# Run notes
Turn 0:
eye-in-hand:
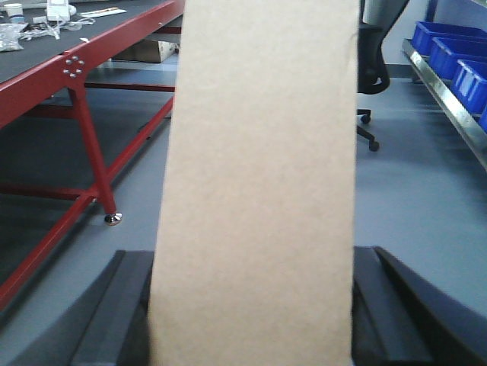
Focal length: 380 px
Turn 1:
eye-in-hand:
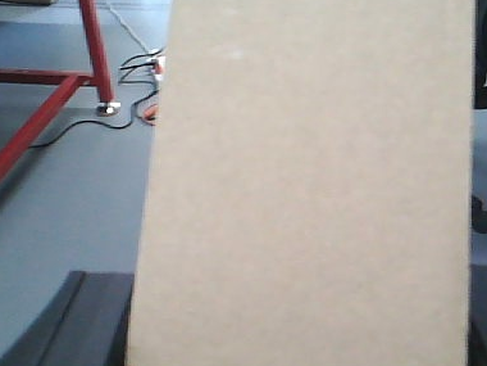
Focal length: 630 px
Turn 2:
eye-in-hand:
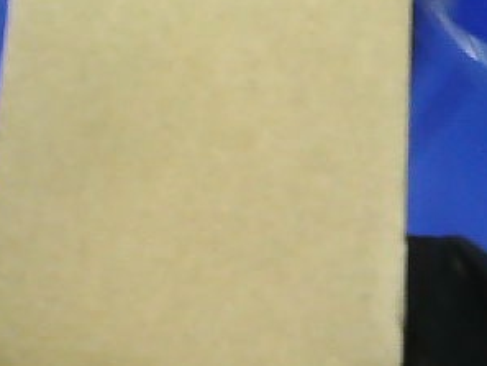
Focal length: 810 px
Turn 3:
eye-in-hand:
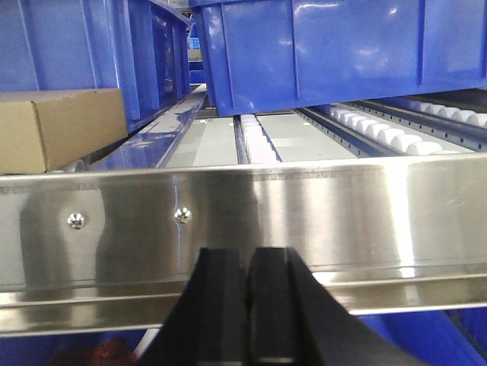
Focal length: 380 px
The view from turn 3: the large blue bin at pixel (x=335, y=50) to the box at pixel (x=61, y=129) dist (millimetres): 423
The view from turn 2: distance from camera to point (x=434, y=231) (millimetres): 598
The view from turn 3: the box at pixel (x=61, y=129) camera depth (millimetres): 309
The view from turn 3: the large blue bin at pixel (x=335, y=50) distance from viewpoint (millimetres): 578
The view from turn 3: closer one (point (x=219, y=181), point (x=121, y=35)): point (x=219, y=181)
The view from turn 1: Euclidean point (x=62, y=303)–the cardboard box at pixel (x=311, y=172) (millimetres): 40
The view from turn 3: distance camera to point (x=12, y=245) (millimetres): 202
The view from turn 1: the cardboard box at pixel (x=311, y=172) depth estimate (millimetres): 84
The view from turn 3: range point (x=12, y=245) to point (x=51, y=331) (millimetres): 52
